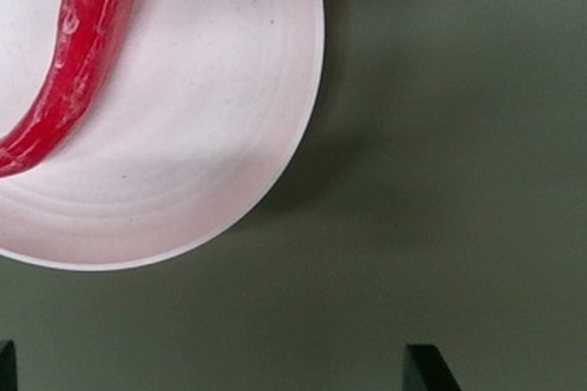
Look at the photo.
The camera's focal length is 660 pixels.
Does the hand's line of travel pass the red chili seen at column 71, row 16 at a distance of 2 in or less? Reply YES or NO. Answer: NO
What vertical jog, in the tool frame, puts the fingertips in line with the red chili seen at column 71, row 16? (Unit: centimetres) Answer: It's 8.9 cm up in the gripper's frame.
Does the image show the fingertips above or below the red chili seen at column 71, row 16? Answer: The fingertips appear below the red chili seen at column 71, row 16 in the image.
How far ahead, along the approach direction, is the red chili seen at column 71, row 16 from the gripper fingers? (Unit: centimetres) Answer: The red chili seen at column 71, row 16 is 7.2 cm ahead.
